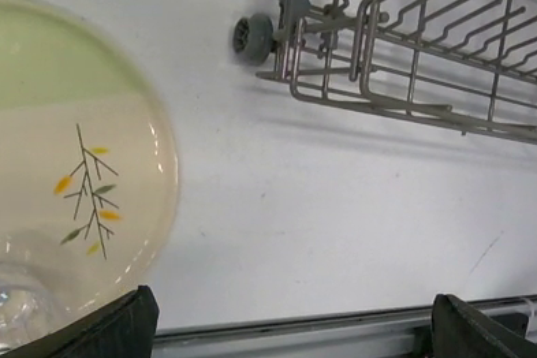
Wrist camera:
Query: If the hand keeps moving straight where it points, how far until the fingertips are level with the cream round plate located at (15, 167) in centimeters? Leave out the unit.
Result: 16
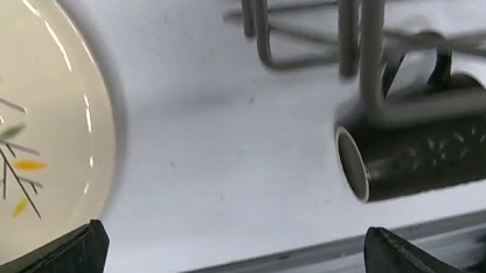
Query: If the hand keeps moving straight where it points, how far until the fingertips are level with the small dark mug located at (419, 148) in centimeters? Leave out the unit.
Result: 9
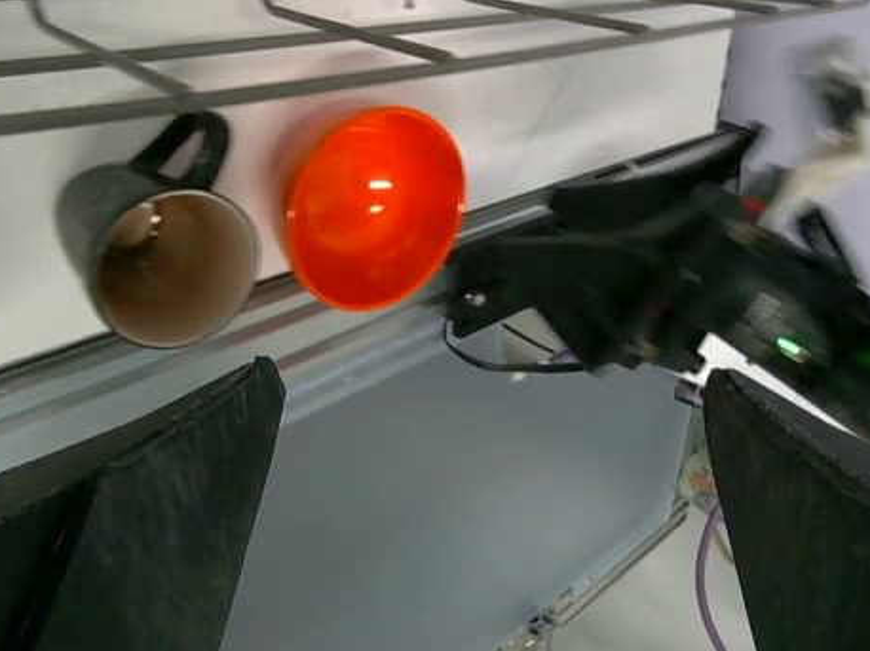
Query: If the hand keeps moving straight where it points, how far until the fingertips are level with the bowl located at (373, 204) in centimeters? Leave out the unit.
Result: 22
